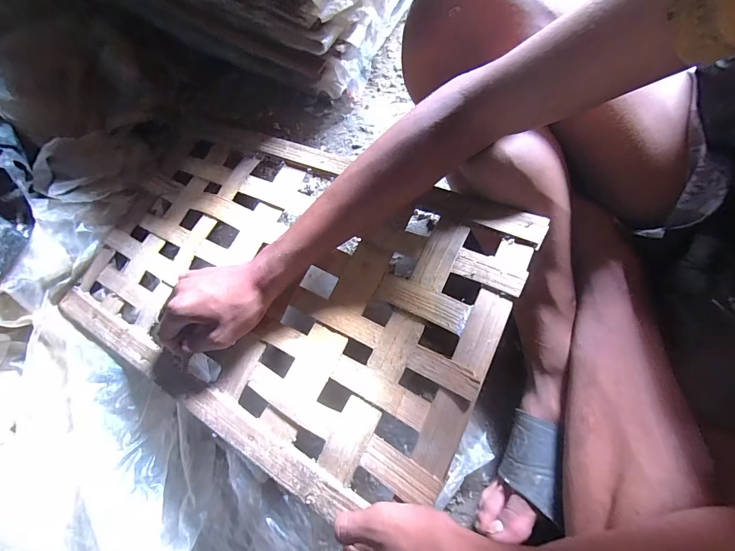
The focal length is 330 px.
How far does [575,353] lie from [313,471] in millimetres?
281

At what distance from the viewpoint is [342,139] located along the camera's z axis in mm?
512

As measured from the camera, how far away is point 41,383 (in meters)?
0.41

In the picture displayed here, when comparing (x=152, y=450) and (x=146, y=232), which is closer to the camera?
(x=152, y=450)

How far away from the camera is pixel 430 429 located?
28.1cm

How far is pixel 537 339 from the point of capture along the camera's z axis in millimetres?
362

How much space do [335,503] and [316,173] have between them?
0.36 m

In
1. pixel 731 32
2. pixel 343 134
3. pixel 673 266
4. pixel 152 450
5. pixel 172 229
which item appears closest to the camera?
pixel 731 32

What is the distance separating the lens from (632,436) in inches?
10.81

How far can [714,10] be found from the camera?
0.497 ft

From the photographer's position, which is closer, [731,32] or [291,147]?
[731,32]

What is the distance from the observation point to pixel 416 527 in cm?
22.2

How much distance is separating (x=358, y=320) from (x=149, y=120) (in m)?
0.48

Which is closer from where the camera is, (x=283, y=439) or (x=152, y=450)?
(x=283, y=439)

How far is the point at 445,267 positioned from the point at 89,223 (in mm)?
496

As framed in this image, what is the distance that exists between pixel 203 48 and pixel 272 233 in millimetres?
340

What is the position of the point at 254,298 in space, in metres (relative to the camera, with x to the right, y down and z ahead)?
(-0.110, 0.022, 0.324)

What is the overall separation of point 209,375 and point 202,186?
0.851ft

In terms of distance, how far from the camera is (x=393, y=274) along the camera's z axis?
342 mm

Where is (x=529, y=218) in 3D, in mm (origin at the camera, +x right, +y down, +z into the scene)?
(160, -57, 328)

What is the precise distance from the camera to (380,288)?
1.115 ft

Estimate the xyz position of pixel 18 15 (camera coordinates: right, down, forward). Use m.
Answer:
(-0.558, -0.417, 0.530)

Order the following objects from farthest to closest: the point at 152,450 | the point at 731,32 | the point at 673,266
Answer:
the point at 152,450, the point at 673,266, the point at 731,32
